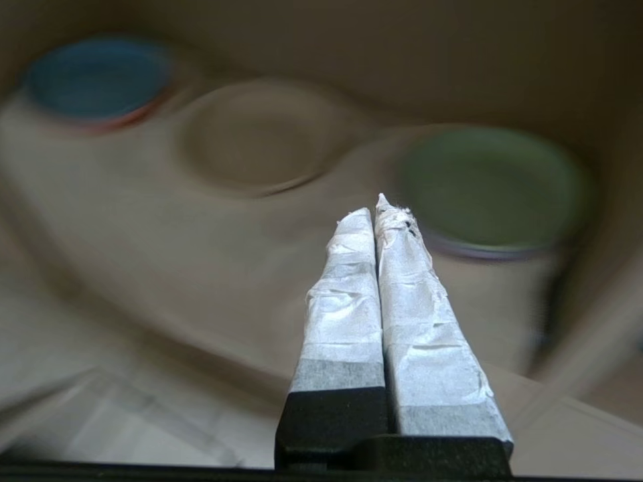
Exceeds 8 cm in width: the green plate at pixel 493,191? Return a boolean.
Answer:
true
